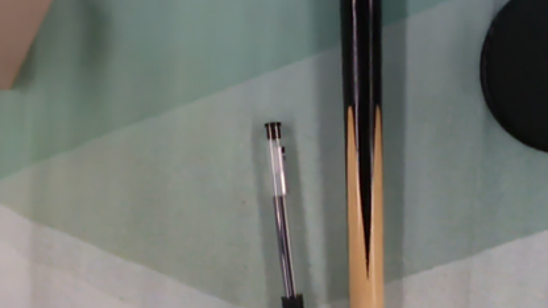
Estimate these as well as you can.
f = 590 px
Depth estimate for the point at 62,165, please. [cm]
About 28.9cm.
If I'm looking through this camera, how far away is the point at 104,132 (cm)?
About 28.8cm.
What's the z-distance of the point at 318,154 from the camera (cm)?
About 28.6cm.
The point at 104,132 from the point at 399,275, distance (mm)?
About 158mm.
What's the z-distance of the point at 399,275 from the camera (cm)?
About 28.7cm.
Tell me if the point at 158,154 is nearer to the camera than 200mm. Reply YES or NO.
NO.
